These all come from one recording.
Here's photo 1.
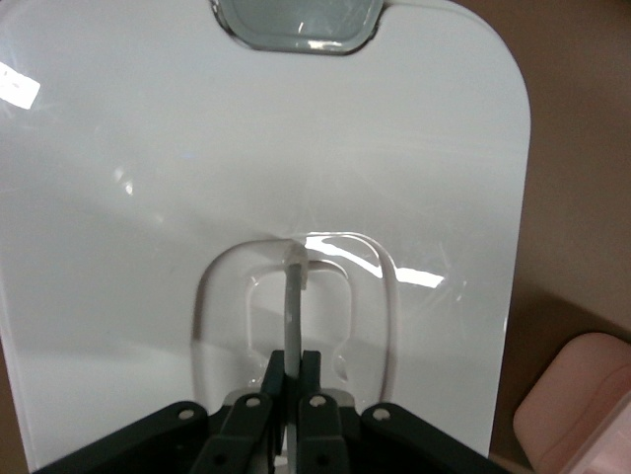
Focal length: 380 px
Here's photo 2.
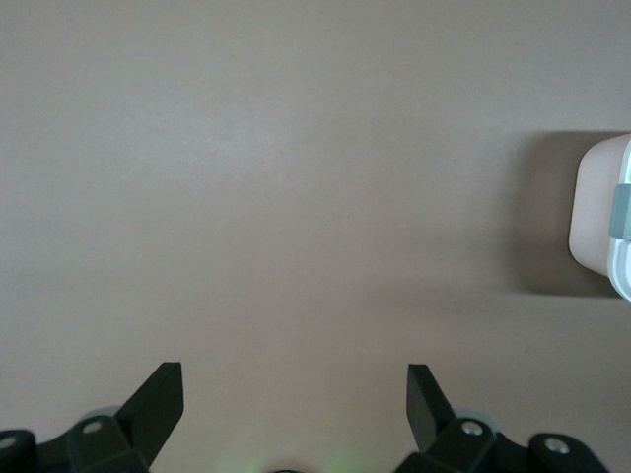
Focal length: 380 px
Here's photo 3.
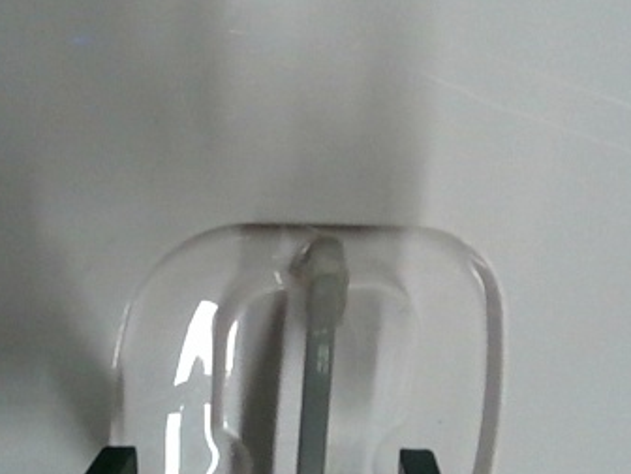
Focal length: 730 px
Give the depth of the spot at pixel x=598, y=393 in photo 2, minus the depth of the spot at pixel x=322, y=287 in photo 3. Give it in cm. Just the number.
47.7

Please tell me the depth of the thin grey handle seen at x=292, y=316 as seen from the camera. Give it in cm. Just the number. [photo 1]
13.9

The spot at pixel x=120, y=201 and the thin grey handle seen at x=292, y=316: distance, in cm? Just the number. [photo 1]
7.7

